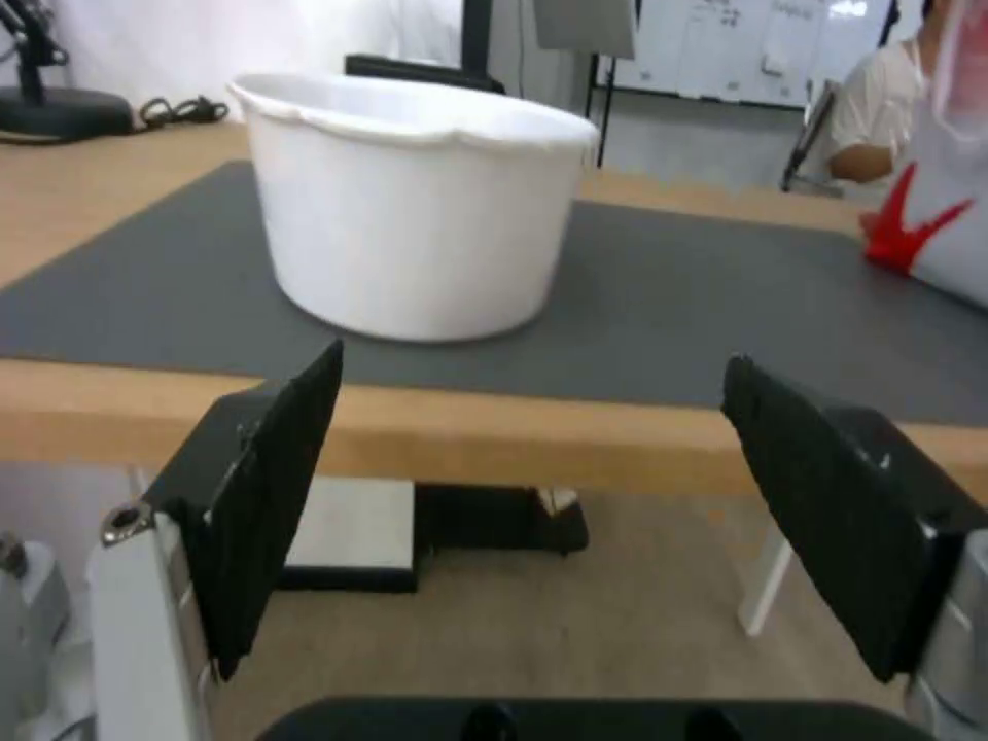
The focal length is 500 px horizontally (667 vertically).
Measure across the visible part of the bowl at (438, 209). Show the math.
True span ≈ 18.4 cm
Edge pixels: (258, 195), (568, 220)
Span in the image = √((568 − 258)² + (220 − 195)²) = 311 px
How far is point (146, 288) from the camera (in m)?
0.31
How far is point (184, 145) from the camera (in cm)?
62.3
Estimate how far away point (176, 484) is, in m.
0.08
